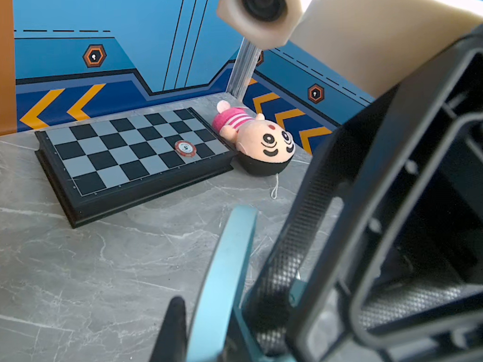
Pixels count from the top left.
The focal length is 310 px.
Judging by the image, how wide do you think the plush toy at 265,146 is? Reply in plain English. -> Around 9.2 cm across.
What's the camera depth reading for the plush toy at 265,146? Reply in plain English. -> 57.5 cm from the camera.
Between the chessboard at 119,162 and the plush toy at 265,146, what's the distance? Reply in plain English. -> About 26.1 cm, straight-line.
